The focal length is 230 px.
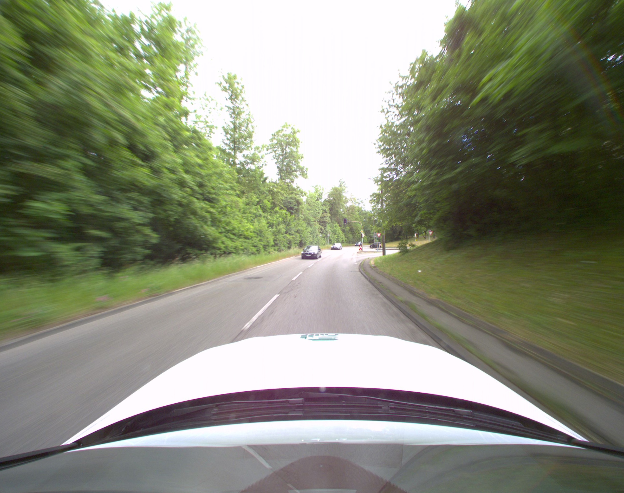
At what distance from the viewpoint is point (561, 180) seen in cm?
695

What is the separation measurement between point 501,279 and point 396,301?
2494 millimetres

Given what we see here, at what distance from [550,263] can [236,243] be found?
51.7 feet

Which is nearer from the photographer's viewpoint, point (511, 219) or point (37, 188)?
point (37, 188)

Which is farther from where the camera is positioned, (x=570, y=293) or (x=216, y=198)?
(x=216, y=198)

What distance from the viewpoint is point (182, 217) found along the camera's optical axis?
1132 cm

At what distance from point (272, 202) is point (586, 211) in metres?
25.1

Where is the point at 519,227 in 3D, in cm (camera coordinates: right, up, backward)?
(714, 62, -821)

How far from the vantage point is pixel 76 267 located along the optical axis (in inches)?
287

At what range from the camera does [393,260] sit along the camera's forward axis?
14678 mm

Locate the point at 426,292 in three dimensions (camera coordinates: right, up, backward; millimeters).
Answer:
(3122, -1331, -6616)

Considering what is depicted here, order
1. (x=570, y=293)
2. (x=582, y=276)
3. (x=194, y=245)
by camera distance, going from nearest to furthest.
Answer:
(x=570, y=293) < (x=582, y=276) < (x=194, y=245)

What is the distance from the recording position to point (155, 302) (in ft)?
21.0

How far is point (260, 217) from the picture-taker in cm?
2231

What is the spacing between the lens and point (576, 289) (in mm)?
4080

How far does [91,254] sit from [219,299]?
3591 millimetres

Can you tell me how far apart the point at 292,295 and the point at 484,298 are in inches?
197

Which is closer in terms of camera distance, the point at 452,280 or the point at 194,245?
the point at 452,280

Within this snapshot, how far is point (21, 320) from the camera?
13.0 ft

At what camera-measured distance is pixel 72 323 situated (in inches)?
175

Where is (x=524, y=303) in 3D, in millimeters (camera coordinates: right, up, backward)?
(3761, -1043, -4219)

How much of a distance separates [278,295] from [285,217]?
2263 cm

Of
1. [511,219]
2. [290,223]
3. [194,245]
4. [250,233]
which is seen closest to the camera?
[511,219]
